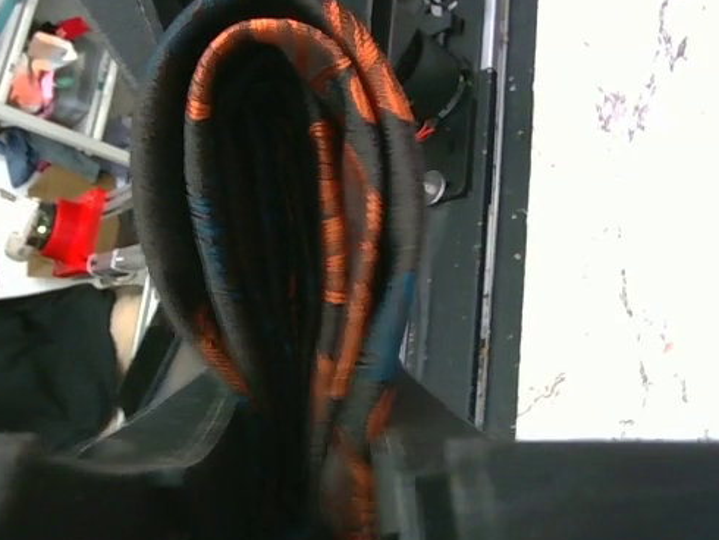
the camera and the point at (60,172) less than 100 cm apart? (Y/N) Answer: N
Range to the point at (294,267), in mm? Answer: approx. 96 mm
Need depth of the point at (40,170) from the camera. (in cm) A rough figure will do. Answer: approx. 201 cm
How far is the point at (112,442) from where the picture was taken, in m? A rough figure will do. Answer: approx. 0.07 m
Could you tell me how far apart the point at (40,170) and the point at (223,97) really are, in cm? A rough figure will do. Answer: approx. 226 cm
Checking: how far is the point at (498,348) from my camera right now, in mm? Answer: approx. 408 mm
